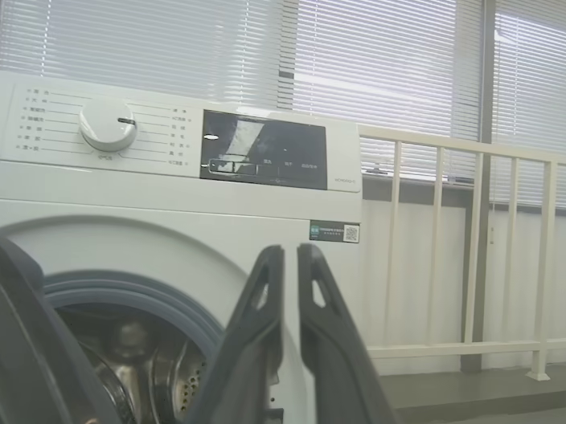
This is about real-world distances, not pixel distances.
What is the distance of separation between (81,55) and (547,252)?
2.022 meters

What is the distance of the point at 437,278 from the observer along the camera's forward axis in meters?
1.581

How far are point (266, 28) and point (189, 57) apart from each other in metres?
0.322

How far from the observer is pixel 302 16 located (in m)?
1.568

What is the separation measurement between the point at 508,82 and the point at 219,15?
4.410 feet

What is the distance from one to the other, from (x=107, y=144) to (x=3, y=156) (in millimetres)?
100

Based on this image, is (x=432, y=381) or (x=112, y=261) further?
(x=432, y=381)

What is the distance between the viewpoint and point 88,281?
426mm

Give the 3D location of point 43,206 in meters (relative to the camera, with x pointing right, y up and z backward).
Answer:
(-0.242, 0.005, -0.407)

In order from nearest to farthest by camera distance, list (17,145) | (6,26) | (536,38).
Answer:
(17,145) < (6,26) < (536,38)

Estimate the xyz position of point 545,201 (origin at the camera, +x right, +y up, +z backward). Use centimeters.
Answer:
(118.0, 4.4, -169.9)

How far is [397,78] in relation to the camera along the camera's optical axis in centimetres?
166.6

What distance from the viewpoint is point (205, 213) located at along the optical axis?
0.446m

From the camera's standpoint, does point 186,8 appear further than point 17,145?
Yes

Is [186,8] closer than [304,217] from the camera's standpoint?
No

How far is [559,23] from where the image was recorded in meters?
1.866

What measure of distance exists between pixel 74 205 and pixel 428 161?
4.800 feet

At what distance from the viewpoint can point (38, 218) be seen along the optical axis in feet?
1.331

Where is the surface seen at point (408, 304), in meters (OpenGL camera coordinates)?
(0.507, -0.378, -1.567)

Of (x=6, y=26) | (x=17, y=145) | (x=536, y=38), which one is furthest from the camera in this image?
(x=536, y=38)

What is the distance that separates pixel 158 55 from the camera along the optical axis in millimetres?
1443

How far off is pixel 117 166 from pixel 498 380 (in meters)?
1.788

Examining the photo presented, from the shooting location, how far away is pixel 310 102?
5.162 feet
